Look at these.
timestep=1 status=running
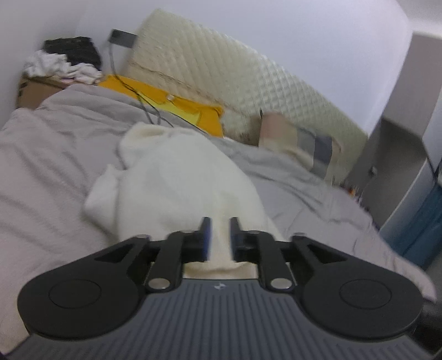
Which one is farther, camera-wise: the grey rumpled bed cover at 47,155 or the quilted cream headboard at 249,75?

The quilted cream headboard.

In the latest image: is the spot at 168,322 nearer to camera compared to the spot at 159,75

Yes.

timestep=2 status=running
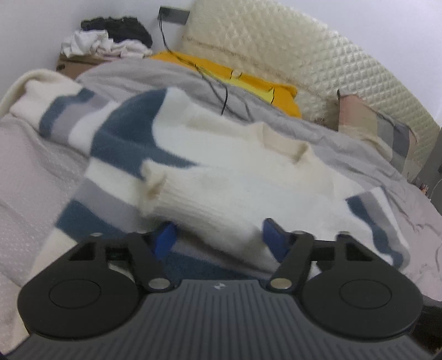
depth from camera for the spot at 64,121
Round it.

Roughly 8 in.

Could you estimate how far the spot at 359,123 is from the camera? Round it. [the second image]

Roughly 32 in.

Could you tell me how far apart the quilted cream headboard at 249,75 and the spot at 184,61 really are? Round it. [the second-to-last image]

Roughly 15 in.

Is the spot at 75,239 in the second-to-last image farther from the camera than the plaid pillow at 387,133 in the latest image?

No.

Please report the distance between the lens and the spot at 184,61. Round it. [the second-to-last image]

Roughly 41 in.

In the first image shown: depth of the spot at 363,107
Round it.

Roughly 54 in.

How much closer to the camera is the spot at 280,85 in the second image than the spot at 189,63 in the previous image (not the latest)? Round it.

7 in.

